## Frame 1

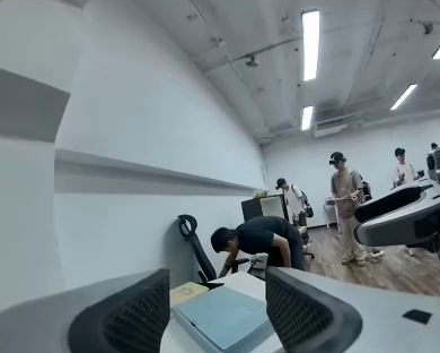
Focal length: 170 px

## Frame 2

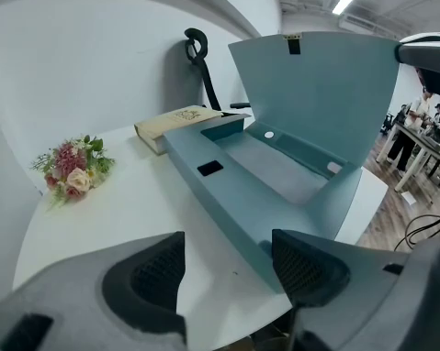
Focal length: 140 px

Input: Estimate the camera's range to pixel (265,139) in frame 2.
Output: Roughly 1.1 feet.
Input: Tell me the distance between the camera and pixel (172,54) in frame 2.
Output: Roughly 2.1 feet.
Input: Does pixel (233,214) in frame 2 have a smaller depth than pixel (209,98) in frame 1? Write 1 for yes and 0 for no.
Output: 1
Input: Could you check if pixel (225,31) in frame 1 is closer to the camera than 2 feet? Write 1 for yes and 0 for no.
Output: 0
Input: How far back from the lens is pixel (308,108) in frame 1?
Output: Roughly 12.1 feet.
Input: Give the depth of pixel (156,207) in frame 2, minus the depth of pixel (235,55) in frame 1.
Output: -6.3 feet.
